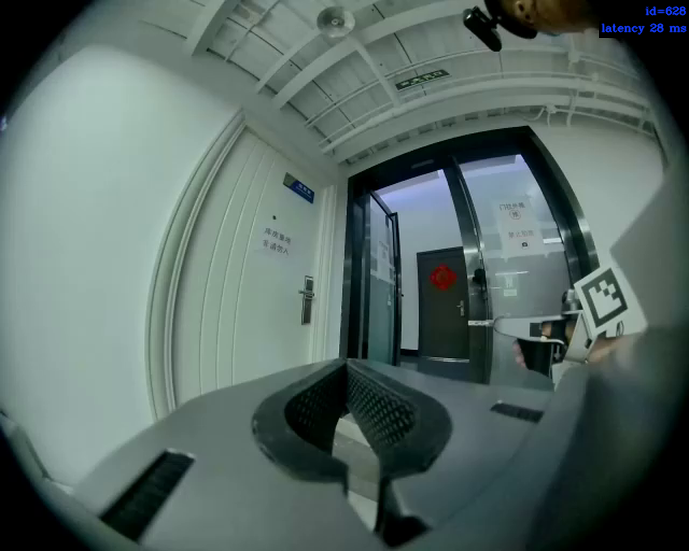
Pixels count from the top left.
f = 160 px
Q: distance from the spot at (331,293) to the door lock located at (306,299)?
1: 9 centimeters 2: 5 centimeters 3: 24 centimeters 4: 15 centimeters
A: 3
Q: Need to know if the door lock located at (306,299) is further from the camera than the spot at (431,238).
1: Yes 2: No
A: 2
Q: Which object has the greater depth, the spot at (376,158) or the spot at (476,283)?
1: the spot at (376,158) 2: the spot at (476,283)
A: 1
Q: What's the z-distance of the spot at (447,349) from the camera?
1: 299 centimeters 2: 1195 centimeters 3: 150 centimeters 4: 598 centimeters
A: 1
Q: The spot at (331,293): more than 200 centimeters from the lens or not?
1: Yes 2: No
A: 2
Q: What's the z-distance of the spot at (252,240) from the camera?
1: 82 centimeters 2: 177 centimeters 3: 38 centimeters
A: 1
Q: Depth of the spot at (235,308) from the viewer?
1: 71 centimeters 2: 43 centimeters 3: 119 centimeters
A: 1
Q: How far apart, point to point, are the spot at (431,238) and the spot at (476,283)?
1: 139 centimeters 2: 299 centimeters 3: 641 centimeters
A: 2
